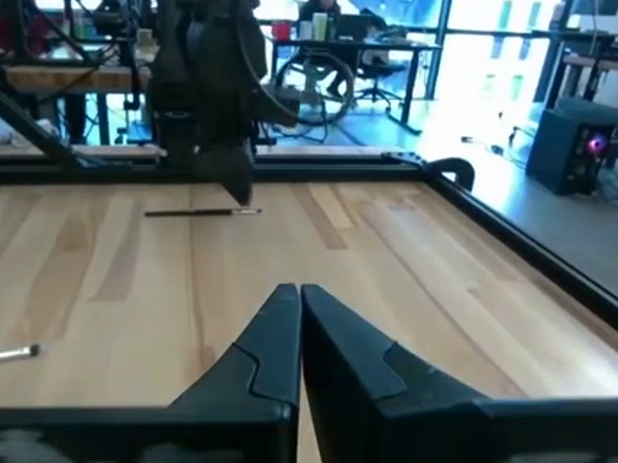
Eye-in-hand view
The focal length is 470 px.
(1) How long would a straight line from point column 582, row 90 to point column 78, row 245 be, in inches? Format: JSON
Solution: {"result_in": 160.7}
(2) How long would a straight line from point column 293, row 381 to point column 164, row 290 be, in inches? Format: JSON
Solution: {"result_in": 14.5}
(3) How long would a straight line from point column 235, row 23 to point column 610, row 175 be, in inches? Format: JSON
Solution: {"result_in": 142.7}
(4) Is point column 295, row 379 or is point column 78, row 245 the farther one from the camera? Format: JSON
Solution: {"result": "point column 78, row 245"}
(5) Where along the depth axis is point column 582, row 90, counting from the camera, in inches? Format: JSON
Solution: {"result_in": 145.4}
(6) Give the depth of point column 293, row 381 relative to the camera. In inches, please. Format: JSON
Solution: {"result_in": 2.5}
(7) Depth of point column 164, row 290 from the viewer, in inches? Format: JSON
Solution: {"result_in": 16.1}
